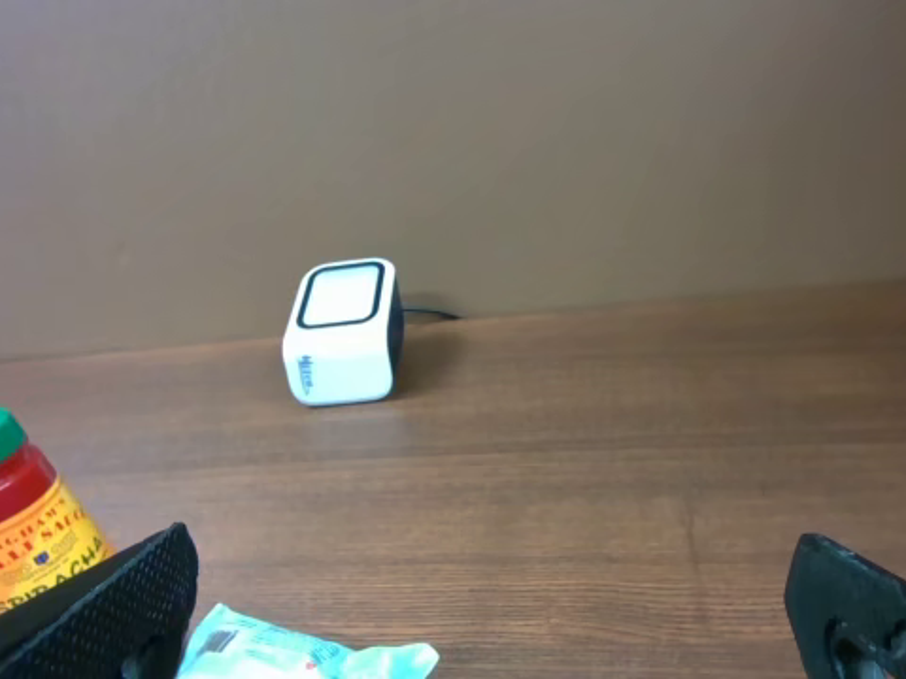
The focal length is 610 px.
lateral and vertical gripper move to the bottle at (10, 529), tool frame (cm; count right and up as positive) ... (-18.7, -9.4)
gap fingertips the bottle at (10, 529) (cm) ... 23.6
